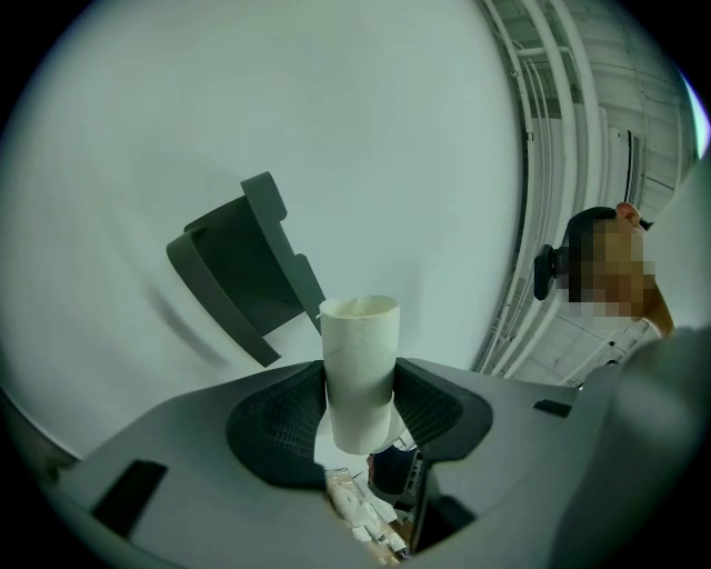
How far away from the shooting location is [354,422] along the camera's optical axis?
84mm

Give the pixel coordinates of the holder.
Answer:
(239, 277)

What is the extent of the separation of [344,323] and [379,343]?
0.019 meters

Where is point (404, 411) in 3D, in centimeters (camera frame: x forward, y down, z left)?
(7.7, 7.0, -2.8)

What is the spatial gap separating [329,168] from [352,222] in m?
0.079

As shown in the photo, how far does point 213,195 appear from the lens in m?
0.130

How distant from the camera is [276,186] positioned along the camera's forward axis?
0.160 metres

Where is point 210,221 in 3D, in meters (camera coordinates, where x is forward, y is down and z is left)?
(0.130, -0.061, 0.141)

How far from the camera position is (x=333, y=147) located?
6.87 inches

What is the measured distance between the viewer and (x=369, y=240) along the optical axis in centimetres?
25.6

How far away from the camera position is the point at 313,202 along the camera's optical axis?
0.625 feet

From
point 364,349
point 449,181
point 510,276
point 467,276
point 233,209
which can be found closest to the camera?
point 364,349

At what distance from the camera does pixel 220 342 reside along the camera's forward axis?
0.184 metres

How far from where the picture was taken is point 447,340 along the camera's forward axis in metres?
0.680

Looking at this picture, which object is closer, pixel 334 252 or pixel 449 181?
pixel 334 252

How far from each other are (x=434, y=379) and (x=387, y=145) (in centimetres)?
28.9

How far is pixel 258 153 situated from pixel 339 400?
0.230 m

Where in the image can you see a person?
(610, 266)

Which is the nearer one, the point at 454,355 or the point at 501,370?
the point at 454,355
